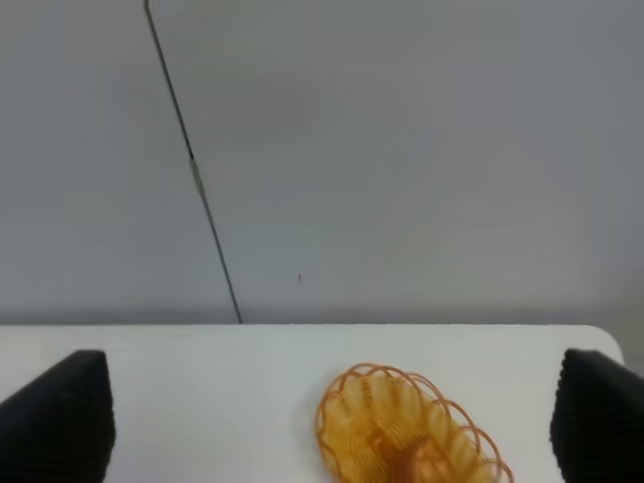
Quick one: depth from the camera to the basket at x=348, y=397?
About 21.8in.
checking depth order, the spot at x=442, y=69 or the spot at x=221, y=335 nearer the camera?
The closer one is the spot at x=442, y=69.
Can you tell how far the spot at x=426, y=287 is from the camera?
Around 25.1in.
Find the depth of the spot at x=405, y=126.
It's 18.0in away.
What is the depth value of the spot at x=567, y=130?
Close to 18.0in.
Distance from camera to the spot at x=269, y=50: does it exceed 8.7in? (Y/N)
Y
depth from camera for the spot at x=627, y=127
17.8in or so.
